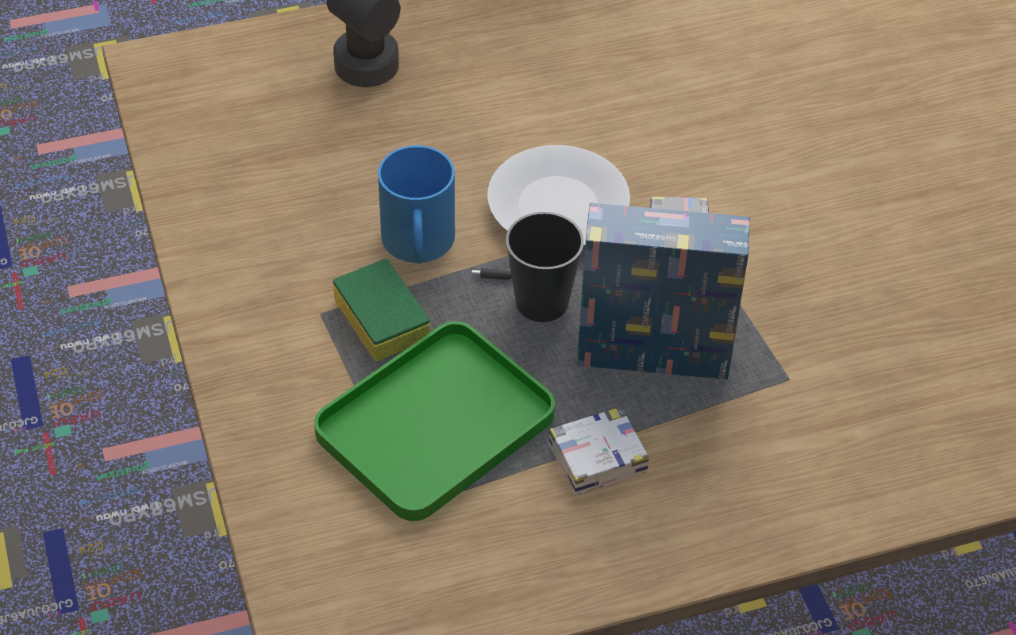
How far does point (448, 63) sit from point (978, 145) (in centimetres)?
67.6

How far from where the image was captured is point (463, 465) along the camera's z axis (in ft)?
6.694

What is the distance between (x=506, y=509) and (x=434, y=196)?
37.9cm

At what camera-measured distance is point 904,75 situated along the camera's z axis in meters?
2.457

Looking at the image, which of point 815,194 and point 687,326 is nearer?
point 687,326

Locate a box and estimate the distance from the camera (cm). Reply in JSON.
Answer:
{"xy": [598, 451], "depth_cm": 202.3}

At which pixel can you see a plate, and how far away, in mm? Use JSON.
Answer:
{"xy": [555, 184], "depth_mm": 2313}

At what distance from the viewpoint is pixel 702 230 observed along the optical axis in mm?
1990

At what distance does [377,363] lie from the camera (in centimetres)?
213.4

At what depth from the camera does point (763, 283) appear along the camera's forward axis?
2.221m

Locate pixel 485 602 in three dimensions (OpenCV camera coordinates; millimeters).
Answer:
(-23, 289, 1935)

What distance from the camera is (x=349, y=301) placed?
7.039 feet

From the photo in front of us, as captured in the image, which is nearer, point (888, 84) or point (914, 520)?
point (914, 520)

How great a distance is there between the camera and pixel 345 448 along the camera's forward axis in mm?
2053

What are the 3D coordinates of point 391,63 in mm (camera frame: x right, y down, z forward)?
(-147, -321, 2413)

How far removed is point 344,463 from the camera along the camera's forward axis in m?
2.036

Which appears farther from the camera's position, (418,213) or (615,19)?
(615,19)

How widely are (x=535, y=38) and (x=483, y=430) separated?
2.120 ft

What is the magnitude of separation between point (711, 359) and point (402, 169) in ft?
1.410
